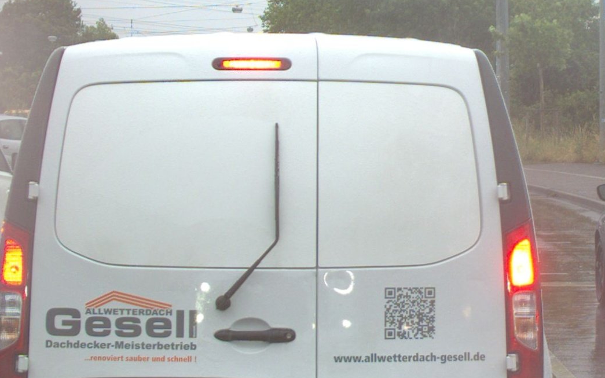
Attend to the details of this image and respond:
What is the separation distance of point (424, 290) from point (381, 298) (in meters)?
0.13

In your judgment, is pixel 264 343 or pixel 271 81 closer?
pixel 264 343

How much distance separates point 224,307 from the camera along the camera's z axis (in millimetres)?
5788

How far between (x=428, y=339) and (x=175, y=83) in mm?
1060

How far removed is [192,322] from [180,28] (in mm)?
854

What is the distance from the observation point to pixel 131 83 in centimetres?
590

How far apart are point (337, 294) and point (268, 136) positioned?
19.7 inches

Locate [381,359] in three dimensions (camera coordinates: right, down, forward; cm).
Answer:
(23, 49, 578)

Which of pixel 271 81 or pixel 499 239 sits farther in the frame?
pixel 271 81

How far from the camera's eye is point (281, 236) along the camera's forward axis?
5.80m

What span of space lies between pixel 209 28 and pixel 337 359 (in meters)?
1.03

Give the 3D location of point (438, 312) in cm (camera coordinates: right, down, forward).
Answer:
(40, 36, 577)

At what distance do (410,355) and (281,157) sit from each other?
69cm

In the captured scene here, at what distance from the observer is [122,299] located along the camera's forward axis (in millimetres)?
5799

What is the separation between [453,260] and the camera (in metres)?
5.79

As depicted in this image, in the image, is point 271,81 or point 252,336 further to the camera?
point 271,81

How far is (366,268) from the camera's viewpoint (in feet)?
19.0

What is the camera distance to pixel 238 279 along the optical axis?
5.78 metres

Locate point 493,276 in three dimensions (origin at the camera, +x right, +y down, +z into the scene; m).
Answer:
(0.56, 0.26, 5.84)

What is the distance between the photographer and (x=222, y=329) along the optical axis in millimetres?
5783

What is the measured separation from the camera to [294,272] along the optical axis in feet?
18.9
